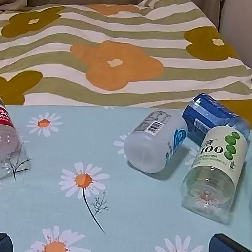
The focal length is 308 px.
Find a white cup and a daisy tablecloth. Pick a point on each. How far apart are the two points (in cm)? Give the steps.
White cup: at (155, 145), depth: about 36.1 cm
Daisy tablecloth: at (62, 207), depth: about 35.6 cm
Offset across the image: about 13.2 cm
Depth offset = 36.1 - 35.6 = 0.5 cm
Distance = sqrt(offset across the image^2 + depth offset^2) = sqrt(13.2^2 + 0.5^2) = 13.2 cm
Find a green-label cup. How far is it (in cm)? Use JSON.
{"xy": [215, 170], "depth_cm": 32.5}
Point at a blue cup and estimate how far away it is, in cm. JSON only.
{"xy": [211, 119], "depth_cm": 39.3}
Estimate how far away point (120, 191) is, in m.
0.37
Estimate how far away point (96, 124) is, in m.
0.46
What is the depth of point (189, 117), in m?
0.41
